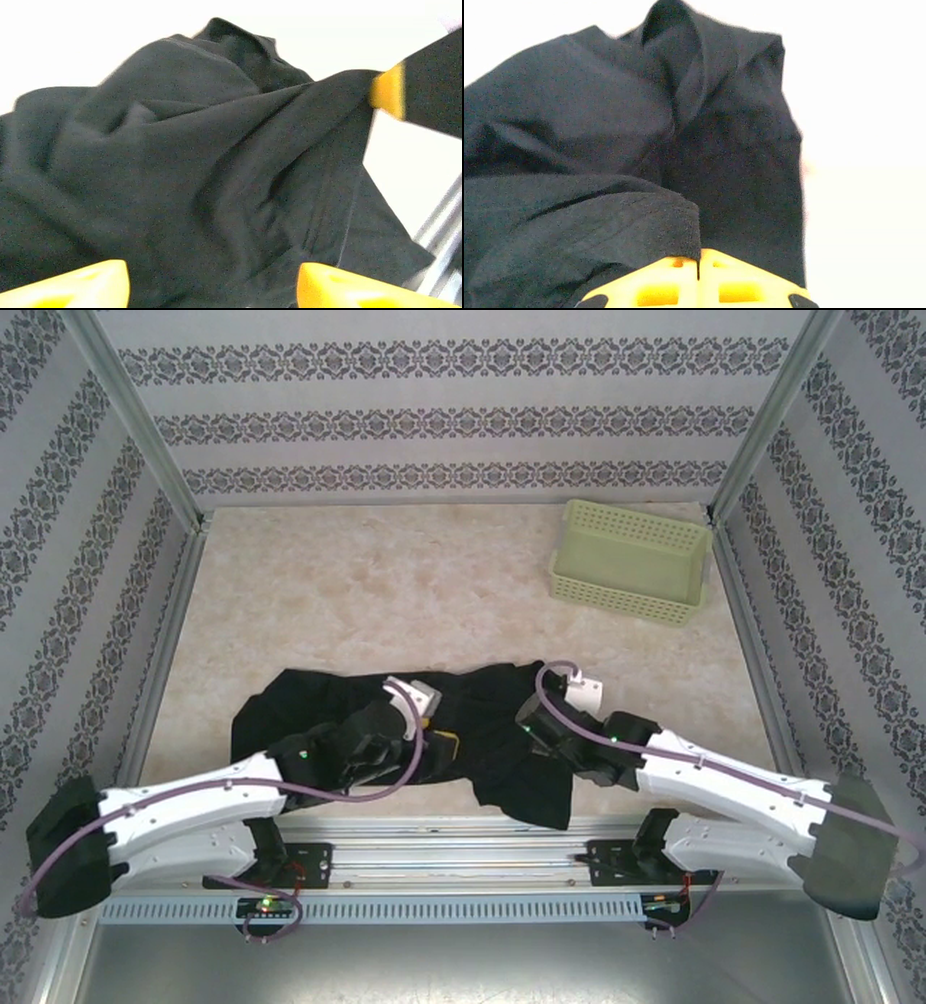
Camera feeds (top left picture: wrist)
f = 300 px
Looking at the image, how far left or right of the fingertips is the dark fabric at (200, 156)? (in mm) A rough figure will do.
Left: 8 millimeters

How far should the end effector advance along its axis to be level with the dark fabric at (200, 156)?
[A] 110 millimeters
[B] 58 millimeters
A

